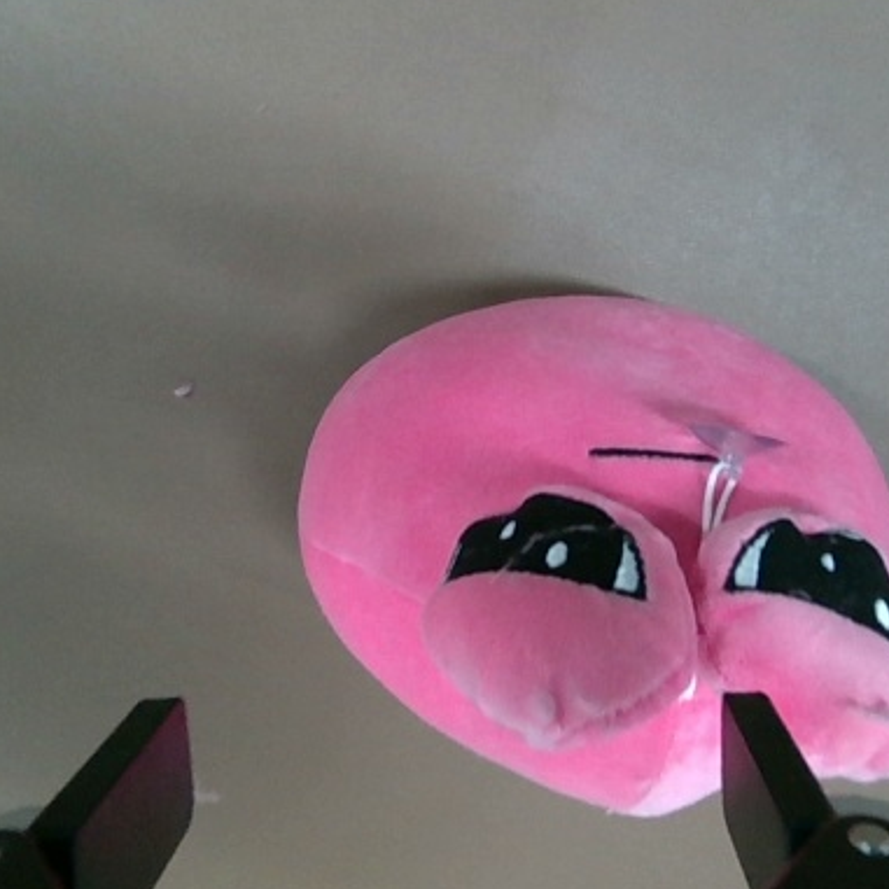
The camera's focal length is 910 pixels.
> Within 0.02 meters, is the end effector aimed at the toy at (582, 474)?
No.
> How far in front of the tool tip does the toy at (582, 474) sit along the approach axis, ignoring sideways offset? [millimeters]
Around 58 millimeters.
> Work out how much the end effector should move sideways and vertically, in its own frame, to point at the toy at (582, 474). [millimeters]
27 millimeters to the right, 31 millimeters up.
